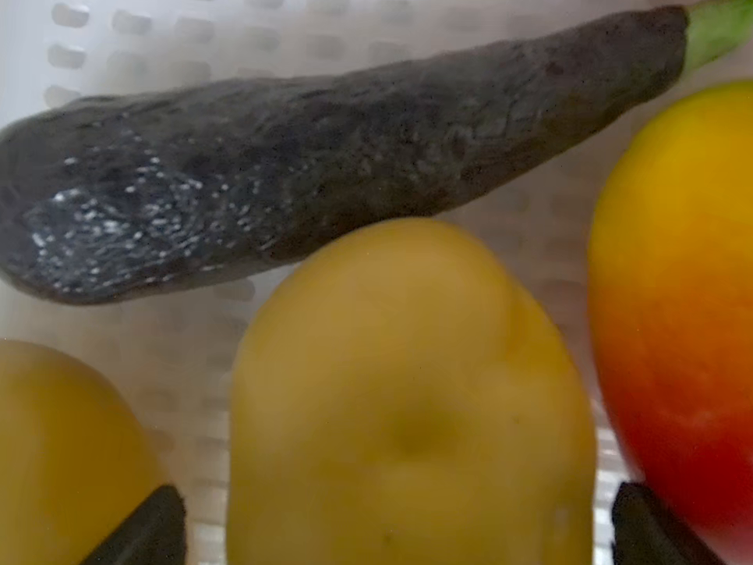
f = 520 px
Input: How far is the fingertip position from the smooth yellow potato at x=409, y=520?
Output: roughly 0.023m
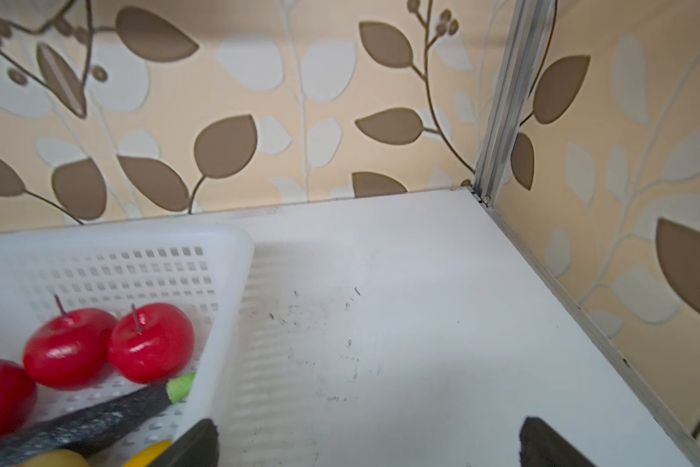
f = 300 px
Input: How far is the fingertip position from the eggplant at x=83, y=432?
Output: roughly 0.239m
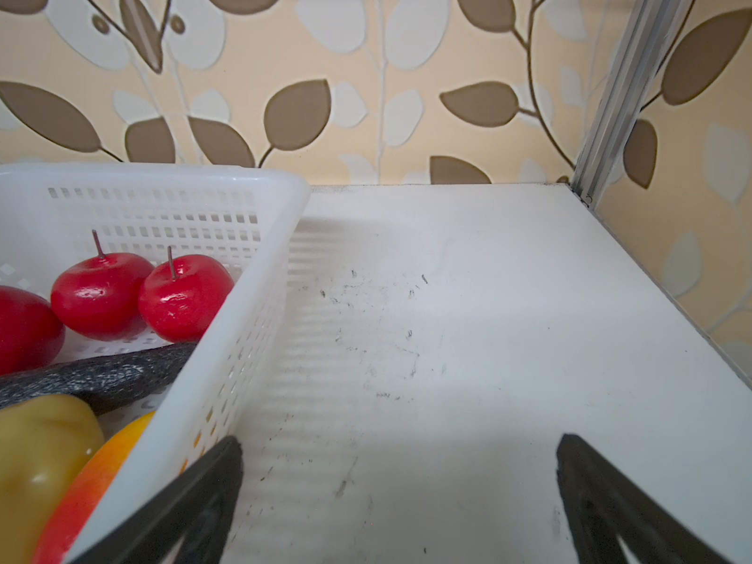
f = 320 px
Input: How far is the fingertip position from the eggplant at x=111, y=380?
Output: roughly 0.202m
